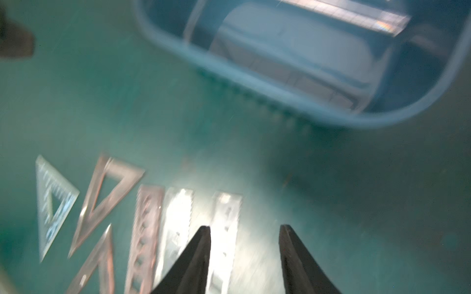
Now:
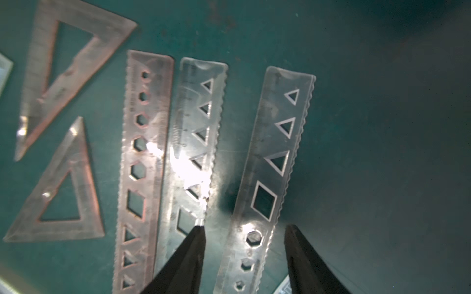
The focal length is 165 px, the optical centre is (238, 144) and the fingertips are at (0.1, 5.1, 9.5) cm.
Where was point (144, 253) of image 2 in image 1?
out of view
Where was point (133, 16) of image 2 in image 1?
[145, 166]
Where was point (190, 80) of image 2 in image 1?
[172, 200]
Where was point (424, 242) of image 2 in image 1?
out of view
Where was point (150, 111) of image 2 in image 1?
[149, 219]
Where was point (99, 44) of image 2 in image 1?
[126, 182]
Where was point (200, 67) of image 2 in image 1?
[178, 192]
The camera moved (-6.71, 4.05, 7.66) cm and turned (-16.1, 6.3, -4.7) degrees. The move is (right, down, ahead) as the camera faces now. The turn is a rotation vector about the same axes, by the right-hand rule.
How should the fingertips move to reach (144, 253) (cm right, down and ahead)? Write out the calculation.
Same point in image 1: out of view, so can't triangulate
Depth by eye ≈ 12.8 cm
Right of the camera ≈ -7.3 cm
Down from the camera ≈ 8.0 cm
From the fingertips = (right, down, depth) - fingertips = (-7.3, 8.0, 12.8) - (0.1, 5.1, 9.5) = (-7.4, 2.9, 3.3) cm
Would closing now pinch that exact spot? no
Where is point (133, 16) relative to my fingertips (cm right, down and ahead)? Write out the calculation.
Same point in image 1: (145, 166)
Lens distortion: small, but non-square pixels can throw off triangulation
Depth by eye ≈ 11.2 cm
Right of the camera ≈ -7.2 cm
Down from the camera ≈ -8.1 cm
From the fingertips = (right, down, depth) - fingertips = (-7.2, -8.1, 11.2) - (0.1, 5.1, 9.5) = (-7.3, -13.2, 1.7) cm
Would closing now pinch that exact spot? no
